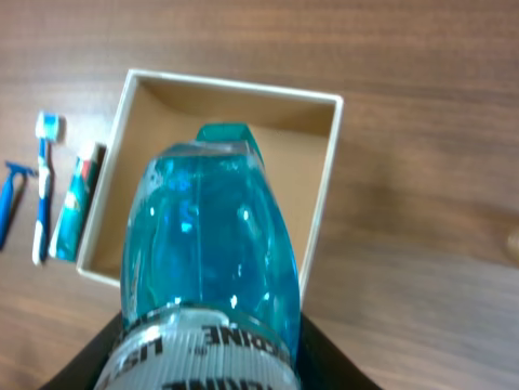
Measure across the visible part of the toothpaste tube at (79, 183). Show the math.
Physical span ~ 13.9 cm
Edges: (61, 257), (90, 143)
Apparent span = sqrt((90 - 61)**2 + (257 - 143)**2) = 118 px
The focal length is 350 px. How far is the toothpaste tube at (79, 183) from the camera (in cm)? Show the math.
Depth = focal length * physical span / apparent span = 350 * 13.9 / 118 = 41.2 cm
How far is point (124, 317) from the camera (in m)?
0.08
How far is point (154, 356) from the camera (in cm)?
6.1
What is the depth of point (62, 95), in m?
0.45
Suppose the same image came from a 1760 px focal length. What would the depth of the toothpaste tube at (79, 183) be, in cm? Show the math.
Depth = focal length * physical span / apparent span = 1760 * 13.9 / 118 = 207.3 cm
